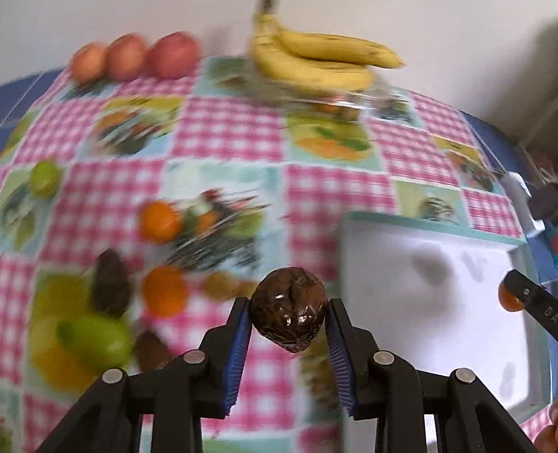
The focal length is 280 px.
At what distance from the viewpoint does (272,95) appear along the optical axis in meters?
0.318

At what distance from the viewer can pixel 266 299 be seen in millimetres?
105

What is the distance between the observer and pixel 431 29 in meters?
0.342

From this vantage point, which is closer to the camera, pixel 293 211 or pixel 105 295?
pixel 105 295

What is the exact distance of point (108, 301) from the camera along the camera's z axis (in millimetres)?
172

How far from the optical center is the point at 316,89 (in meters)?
0.296

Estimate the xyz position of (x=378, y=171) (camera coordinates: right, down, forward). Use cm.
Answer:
(11.7, -6.5, 30.8)

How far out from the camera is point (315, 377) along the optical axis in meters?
0.196

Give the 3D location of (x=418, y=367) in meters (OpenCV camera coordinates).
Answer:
(0.128, 0.129, 0.206)

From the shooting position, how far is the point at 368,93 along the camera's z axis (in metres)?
0.316

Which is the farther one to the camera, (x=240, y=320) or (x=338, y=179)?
(x=338, y=179)

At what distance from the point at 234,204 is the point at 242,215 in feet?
0.046

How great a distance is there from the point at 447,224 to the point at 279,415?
0.246m

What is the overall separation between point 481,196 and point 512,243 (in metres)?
0.085

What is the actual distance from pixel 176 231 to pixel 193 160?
9.1cm

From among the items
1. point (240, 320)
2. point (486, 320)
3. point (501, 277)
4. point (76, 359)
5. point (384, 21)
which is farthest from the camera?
point (384, 21)

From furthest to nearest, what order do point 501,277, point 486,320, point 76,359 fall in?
1. point 501,277
2. point 486,320
3. point 76,359

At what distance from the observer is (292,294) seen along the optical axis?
0.105m

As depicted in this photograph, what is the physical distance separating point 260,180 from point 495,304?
315 mm

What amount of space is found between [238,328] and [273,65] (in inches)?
11.45

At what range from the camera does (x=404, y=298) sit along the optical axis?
0.239 metres

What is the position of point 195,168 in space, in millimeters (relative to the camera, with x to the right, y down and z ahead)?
(-85, -59, 272)

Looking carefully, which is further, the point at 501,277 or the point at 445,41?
the point at 445,41
